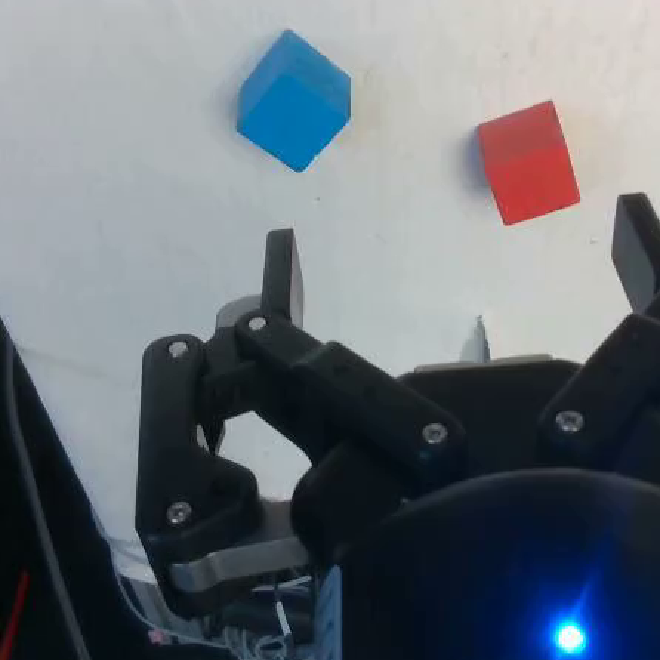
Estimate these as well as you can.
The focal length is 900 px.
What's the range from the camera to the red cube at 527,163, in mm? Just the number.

546

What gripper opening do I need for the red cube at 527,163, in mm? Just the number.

50

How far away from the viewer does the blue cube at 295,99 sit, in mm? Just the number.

515

